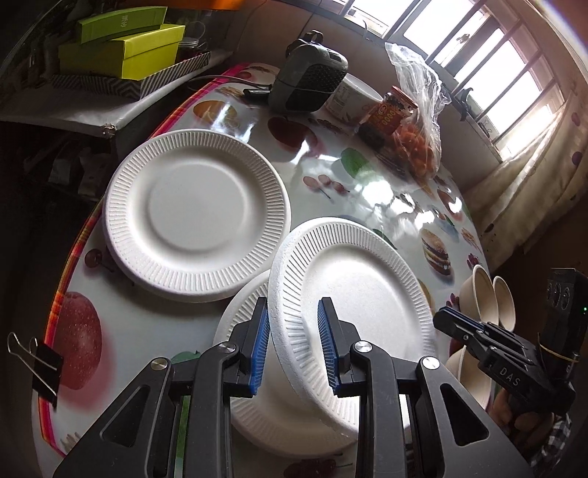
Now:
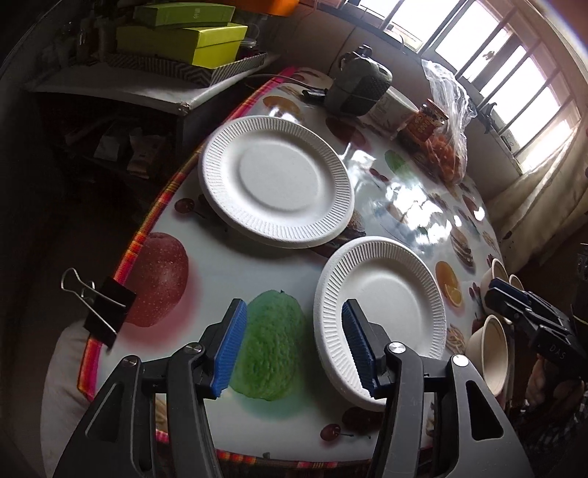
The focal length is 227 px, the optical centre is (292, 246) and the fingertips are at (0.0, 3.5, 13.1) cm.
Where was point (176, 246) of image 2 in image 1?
[88, 306]
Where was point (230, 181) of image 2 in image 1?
[136, 224]
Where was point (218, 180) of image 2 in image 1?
[123, 224]
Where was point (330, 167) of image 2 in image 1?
[262, 184]
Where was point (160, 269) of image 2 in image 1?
[78, 332]
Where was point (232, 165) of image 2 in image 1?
[139, 202]
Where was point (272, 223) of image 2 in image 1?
[183, 271]
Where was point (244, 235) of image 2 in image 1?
[149, 291]
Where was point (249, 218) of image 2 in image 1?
[154, 270]
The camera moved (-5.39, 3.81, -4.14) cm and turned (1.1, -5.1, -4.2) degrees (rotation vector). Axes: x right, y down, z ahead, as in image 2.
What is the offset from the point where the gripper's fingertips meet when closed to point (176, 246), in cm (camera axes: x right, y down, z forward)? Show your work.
Same point in image 1: (88, 306)
Lens distortion: too large to triangulate
Depth ≈ 17.1 cm
Right of the camera ≈ -9.7 cm
Down from the camera ≈ -0.1 cm
Offset = (right, down, depth) - fingertips = (-9.7, -0.1, 17.1) - (0.0, 3.5, 13.1) = (-9.7, -3.6, 4.0) cm
Between the fingers? no
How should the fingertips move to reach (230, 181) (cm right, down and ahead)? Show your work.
Same point in image 1: (136, 224)
Lens distortion: too large to triangulate
Depth ≈ 21.0 cm
Right of the camera ≈ -6.1 cm
Down from the camera ≈ -6.4 cm
Offset = (right, down, depth) - fingertips = (-6.1, -6.4, 21.0) - (0.0, 3.5, 13.1) = (-6.1, -9.9, 7.9) cm
Between the fingers? no
